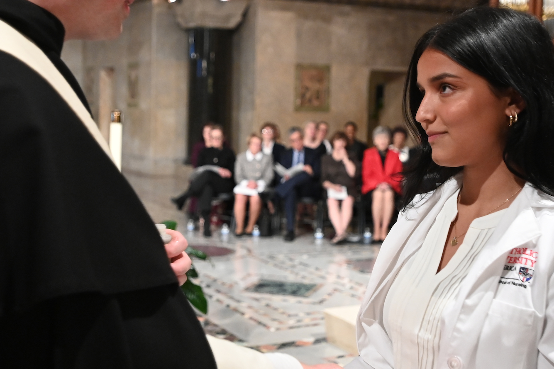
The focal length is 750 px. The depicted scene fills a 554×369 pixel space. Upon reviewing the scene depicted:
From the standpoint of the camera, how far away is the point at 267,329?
5.42 m

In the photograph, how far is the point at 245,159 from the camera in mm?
9599

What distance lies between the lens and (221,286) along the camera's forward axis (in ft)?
22.1

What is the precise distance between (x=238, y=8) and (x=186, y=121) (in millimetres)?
2704

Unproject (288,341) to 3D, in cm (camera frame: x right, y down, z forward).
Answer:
(8, 106, 513)

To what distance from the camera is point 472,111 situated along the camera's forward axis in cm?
163

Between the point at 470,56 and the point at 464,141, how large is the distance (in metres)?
0.19

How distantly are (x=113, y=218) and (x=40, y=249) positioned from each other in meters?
0.12

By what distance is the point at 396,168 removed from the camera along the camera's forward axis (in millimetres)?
9068

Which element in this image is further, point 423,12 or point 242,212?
point 423,12

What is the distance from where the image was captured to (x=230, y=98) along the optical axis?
1559cm

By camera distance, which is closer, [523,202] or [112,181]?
[112,181]

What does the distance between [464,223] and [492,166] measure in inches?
5.7

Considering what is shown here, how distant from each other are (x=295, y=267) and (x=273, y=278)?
0.60 meters

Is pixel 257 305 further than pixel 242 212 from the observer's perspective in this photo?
No

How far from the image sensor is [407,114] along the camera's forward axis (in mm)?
2041

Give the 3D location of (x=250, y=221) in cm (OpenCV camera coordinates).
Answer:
(-33, 46, 946)

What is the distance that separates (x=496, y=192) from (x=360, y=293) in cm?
500

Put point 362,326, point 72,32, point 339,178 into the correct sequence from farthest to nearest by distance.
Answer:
1. point 339,178
2. point 362,326
3. point 72,32

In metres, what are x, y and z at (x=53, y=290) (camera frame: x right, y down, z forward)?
(-0.29, 0.13, 0.97)

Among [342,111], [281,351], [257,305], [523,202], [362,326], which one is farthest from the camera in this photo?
[342,111]

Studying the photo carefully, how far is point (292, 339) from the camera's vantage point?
5.17m

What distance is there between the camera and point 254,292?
649cm
